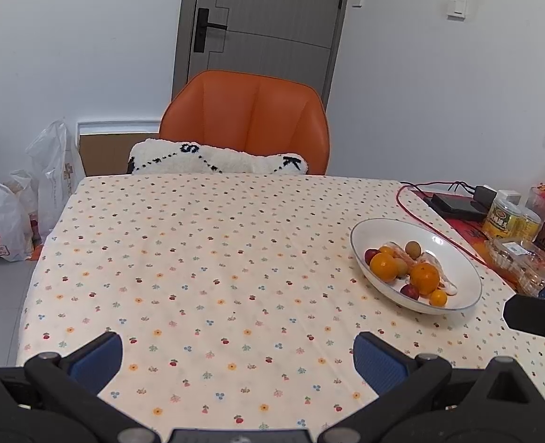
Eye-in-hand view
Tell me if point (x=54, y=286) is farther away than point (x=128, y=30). No.
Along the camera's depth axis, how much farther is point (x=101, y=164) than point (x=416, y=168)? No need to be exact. 0.2 m.
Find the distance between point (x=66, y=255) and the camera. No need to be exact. 0.4 m.
